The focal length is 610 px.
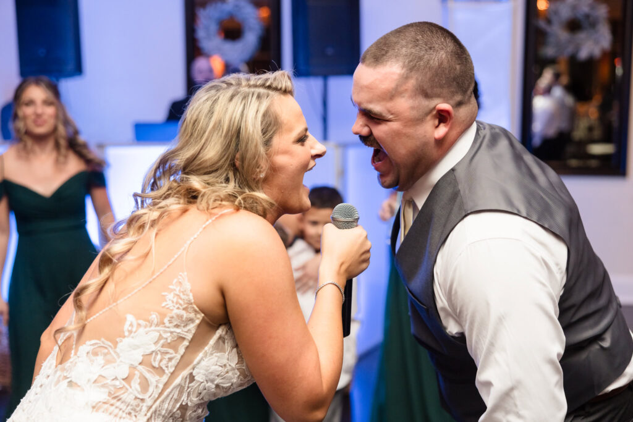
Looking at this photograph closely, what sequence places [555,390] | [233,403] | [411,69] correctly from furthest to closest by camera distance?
[233,403]
[411,69]
[555,390]

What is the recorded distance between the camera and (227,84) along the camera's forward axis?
1.42 m

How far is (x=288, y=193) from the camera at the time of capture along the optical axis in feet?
4.74

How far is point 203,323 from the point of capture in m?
1.28

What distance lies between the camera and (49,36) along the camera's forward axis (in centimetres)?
499

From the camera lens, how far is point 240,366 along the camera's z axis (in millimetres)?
1329

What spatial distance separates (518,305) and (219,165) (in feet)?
2.28

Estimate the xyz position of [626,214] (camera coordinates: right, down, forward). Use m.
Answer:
(2.90, 0.03, 5.66)

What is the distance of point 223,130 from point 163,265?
32 cm

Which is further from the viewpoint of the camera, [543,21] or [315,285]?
[543,21]

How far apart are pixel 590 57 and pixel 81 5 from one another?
16.2 feet

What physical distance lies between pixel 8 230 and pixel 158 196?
229 centimetres

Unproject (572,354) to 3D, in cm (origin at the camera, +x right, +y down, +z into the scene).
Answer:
(57, 32, 135)

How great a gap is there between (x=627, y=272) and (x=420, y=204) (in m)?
4.97

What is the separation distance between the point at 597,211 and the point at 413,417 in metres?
3.77

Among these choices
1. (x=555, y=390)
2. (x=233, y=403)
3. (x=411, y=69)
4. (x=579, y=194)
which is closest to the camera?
(x=555, y=390)

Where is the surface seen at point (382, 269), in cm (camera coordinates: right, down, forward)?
(54, 47, 494)

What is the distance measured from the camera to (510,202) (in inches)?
50.9

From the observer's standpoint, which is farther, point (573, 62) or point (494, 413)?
point (573, 62)

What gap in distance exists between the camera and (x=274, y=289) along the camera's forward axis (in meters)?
1.23

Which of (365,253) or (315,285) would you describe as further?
(315,285)

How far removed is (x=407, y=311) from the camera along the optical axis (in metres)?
2.88

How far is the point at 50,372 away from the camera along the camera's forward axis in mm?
1366
